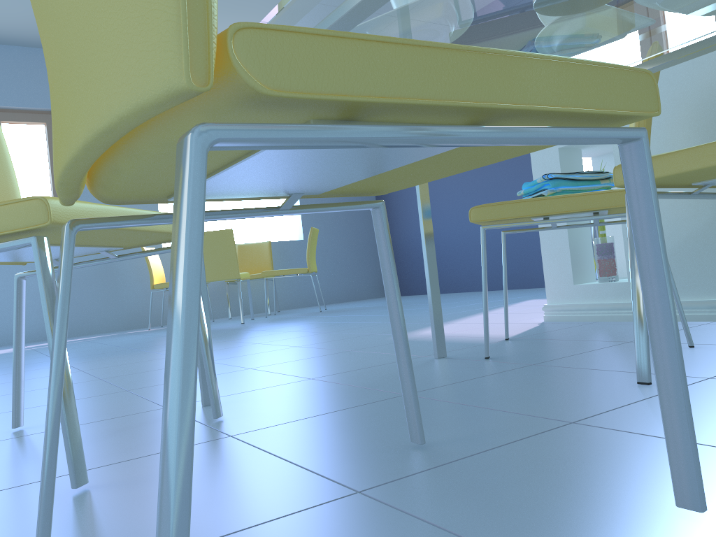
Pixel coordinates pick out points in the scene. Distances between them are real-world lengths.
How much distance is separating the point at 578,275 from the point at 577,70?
1.88 metres

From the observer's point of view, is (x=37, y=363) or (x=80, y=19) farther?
(x=37, y=363)

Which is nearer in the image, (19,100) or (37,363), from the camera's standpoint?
(37,363)

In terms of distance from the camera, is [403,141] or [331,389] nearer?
[403,141]

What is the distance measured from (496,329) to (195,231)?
2013 mm

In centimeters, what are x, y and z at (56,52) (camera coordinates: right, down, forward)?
(-23, -16, 47)

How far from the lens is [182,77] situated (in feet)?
1.00

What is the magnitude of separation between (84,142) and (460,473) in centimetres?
52

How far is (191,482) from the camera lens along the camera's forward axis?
0.93 ft

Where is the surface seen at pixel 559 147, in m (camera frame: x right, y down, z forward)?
(0.72, -0.43, 2.21)

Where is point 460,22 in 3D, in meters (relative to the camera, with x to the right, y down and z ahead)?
(0.15, -0.35, 0.88)

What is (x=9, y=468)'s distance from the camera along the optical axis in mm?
941

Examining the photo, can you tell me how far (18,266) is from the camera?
16.8 feet

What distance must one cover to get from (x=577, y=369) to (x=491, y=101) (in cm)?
97

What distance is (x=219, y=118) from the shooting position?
0.36 meters

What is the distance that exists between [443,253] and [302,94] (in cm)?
589

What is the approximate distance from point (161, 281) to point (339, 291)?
205 centimetres

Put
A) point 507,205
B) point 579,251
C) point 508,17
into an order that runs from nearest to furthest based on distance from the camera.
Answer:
point 508,17 < point 507,205 < point 579,251

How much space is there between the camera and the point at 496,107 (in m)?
0.42

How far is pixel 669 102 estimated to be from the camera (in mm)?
1861

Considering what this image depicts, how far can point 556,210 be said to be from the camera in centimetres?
146

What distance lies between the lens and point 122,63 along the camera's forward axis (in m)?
0.35

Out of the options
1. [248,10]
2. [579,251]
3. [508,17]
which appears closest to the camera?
[508,17]
